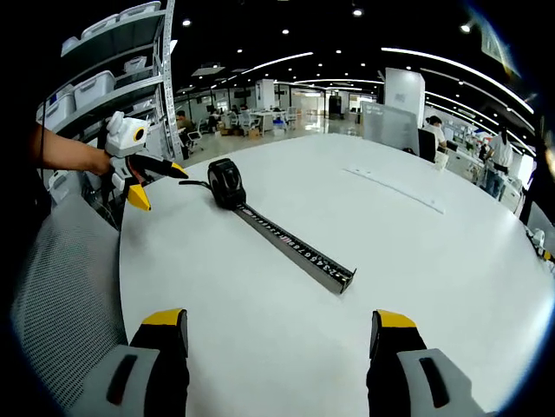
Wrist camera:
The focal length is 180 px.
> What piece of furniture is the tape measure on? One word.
Table
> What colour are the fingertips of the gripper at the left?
The fingertips of the gripper at the left are yellow.
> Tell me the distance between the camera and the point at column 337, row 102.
184.5 inches
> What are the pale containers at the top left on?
They are on a metal shelving unit.
